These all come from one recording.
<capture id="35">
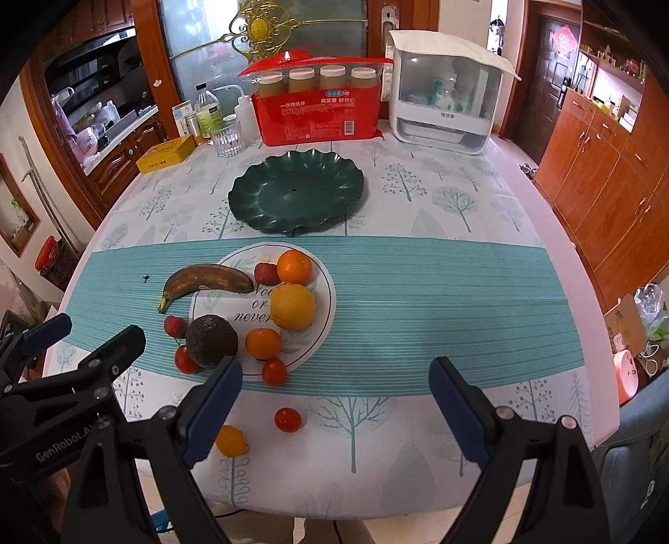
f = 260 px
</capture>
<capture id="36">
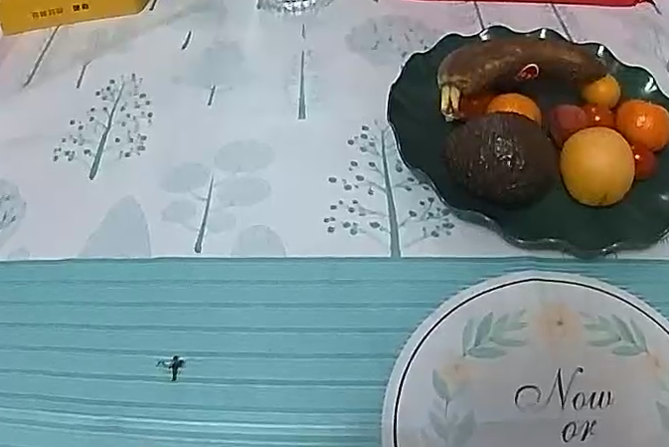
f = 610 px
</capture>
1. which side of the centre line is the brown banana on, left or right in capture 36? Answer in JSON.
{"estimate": "right"}
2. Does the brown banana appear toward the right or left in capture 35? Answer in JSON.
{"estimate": "left"}
